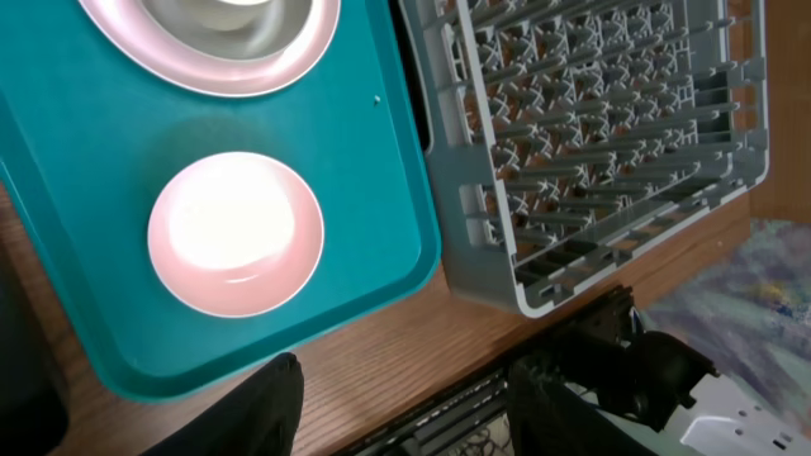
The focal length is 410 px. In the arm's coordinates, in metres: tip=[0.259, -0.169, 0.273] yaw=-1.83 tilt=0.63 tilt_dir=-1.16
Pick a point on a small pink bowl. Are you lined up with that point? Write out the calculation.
Small pink bowl: pixel (235, 236)
Going straight down, the gripper lands at: (238, 244)
Gap right in the picture ~ -0.003 m
Gap up in the picture ~ 0.007 m
Picture right, in the arm's axes = (cos(yaw), sin(yaw)) = (cos(-1.83), sin(-1.83)) = (-0.256, -0.967)
Picture up, in the arm's axes = (-sin(yaw), cos(yaw)) = (0.967, -0.256)
Move = gap right * picture right + gap up * picture up = -0.003 * (-0.256, -0.967) + 0.007 * (0.967, -0.256) = (0.008, 0.001) m
Target = tip + move = (0.259, -0.169) + (0.008, 0.001) = (0.267, -0.168) m
Length of the move = sqrt(0.008**2 + 0.001**2) = 0.008 m
Lined up (within 0.02 m)? 0.008 < 0.02, so yes
